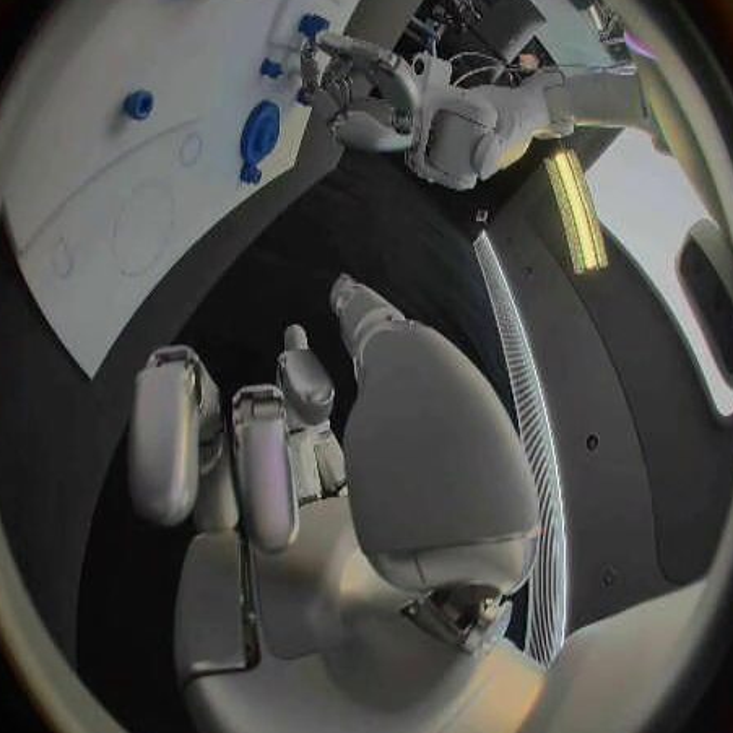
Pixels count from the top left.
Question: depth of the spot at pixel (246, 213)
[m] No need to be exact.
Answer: About 0.28 m

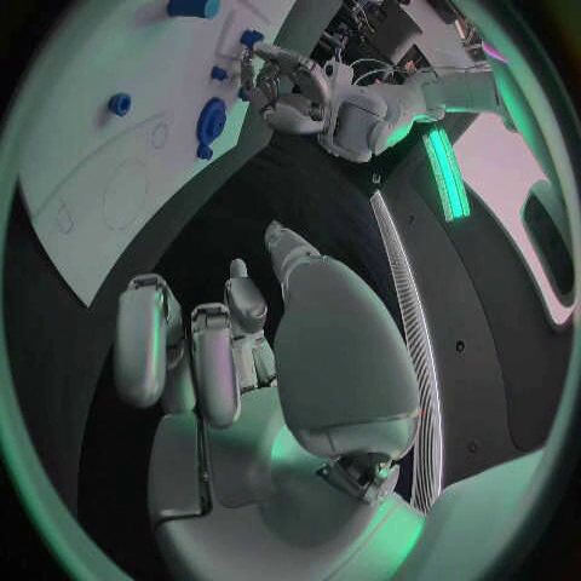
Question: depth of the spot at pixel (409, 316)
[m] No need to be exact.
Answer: About 1.28 m

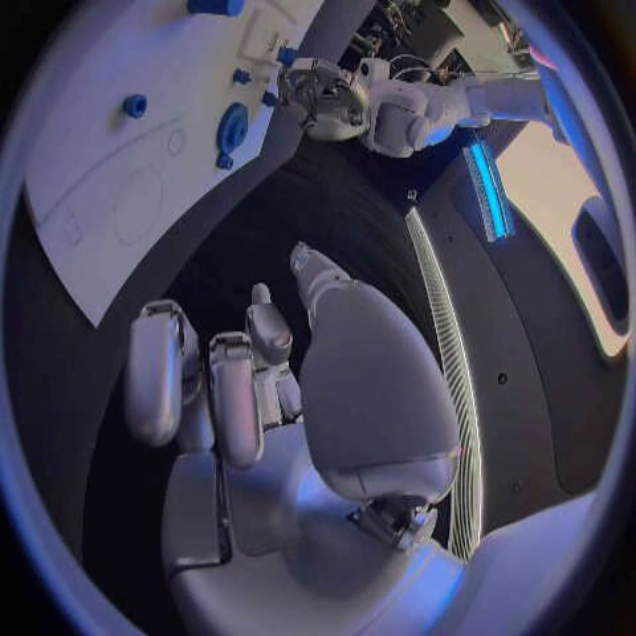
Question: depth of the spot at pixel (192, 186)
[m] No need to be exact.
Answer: About 0.18 m

